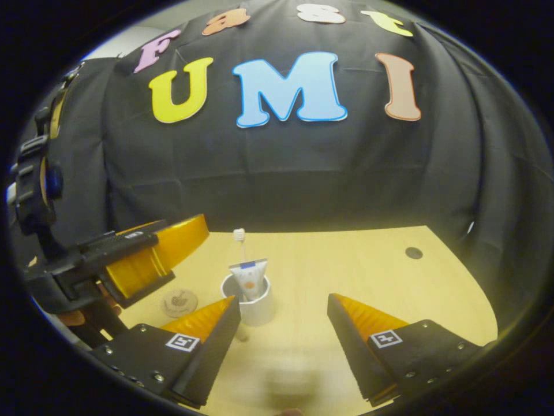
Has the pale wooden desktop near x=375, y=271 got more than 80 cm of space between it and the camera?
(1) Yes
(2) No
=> 2
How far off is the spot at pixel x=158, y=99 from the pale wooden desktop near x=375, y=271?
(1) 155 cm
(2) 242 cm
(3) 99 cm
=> 3
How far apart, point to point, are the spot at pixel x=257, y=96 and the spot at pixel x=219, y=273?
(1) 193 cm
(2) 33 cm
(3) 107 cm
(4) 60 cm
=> 4
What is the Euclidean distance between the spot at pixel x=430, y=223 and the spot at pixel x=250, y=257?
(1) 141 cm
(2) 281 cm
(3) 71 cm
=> 3
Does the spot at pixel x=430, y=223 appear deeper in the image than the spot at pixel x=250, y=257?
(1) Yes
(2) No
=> 1
